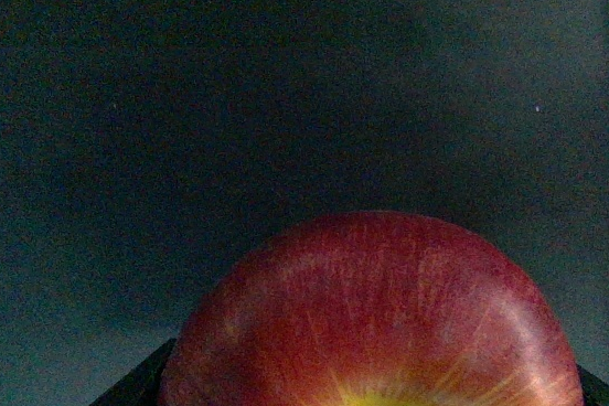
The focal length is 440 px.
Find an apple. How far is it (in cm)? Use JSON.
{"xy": [376, 369], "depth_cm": 6.5}
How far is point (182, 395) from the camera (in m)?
0.07
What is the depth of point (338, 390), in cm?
6.5
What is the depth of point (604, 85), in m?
0.12
